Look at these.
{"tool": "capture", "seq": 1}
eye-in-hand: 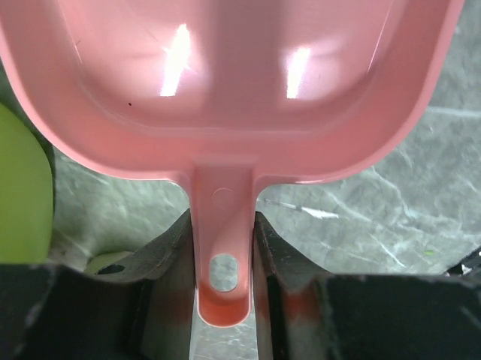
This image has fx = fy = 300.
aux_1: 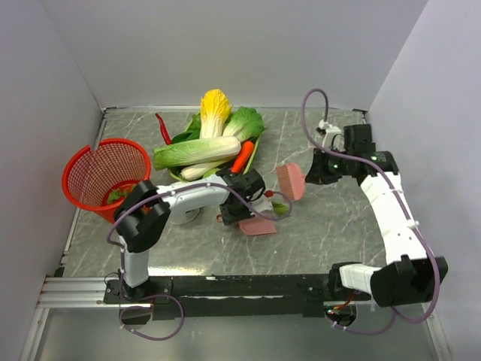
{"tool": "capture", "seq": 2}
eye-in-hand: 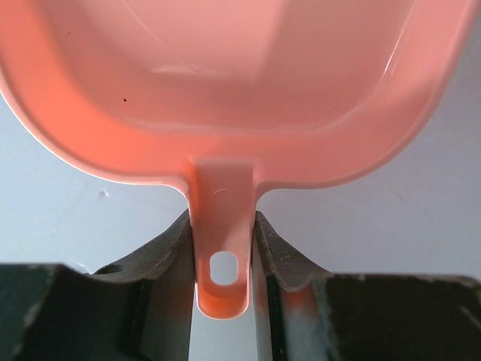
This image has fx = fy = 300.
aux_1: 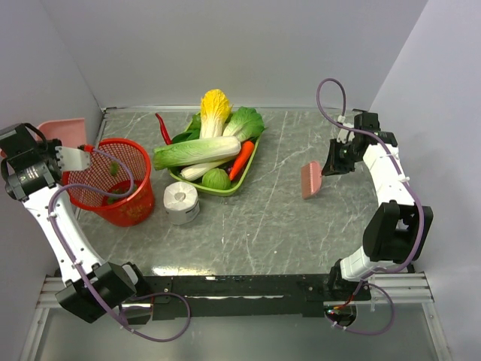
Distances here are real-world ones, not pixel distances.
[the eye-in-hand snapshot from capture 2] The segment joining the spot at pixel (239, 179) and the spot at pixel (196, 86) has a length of 5 cm.
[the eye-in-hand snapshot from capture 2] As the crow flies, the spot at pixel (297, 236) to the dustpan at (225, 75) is 11 cm.
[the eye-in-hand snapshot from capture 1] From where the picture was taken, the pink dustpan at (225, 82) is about 13 cm away.
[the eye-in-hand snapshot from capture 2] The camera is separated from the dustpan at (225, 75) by 12 cm.
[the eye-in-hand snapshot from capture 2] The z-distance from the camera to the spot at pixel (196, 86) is 13 cm.
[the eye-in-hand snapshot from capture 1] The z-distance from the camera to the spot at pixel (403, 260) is 22 cm.
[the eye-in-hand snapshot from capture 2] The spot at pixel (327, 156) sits 12 cm from the camera.
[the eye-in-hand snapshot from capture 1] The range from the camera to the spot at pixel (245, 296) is 13 cm.
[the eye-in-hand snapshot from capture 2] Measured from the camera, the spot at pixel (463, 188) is 18 cm away.
